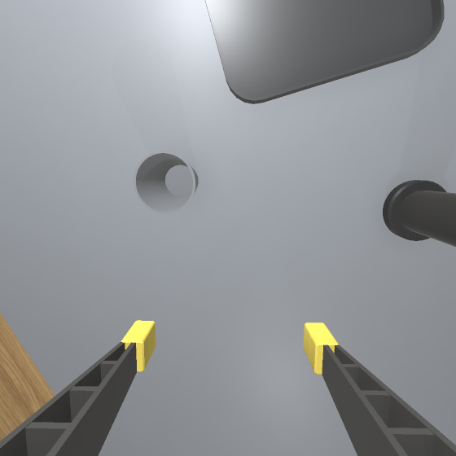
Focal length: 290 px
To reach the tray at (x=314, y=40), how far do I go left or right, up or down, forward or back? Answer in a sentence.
From the current fingertip position, the tray at (x=314, y=40) is reached by moving 11.7 centimeters right, 26.2 centimeters up and 33.4 centimeters forward.
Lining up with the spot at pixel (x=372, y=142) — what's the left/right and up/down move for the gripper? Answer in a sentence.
To face the spot at pixel (x=372, y=142) head-on, the hand should translate 21.0 centimeters right and 12.4 centimeters up.
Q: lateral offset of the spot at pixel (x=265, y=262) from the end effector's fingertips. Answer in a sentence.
To be in line with the spot at pixel (x=265, y=262), the fingertips should slide 5.7 centimeters right.
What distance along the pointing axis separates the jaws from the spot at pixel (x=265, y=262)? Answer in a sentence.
Along the gripper's pointing direction, the spot at pixel (x=265, y=262) lies ahead of the fingertips by 35.7 centimeters.
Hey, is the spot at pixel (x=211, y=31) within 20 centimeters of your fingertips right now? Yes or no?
No.
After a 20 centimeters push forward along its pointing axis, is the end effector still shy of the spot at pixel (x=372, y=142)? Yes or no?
Yes.
